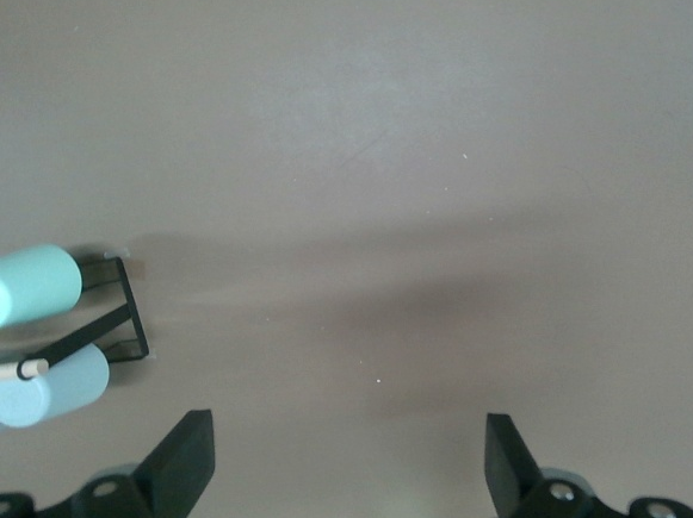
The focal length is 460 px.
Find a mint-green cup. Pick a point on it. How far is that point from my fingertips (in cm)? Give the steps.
Where the fingertips would meet: pixel (354, 423), depth: about 16.4 cm
Mint-green cup: pixel (38, 284), depth: about 43.0 cm
Ahead = object depth - fingertip depth = 43.0 - 16.4 = 26.6 cm
Right of the fingertips: about -31.5 cm
Down from the fingertips: about -3.3 cm
Straight-line distance = sqrt(ahead^2 + right^2 + down^2) = sqrt(26.6^2 + (-31.5)^2 + (-3.3)^2) = 41.4 cm
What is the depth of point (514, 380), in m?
0.593
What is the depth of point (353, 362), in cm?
58.7
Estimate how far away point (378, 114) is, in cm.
52.2
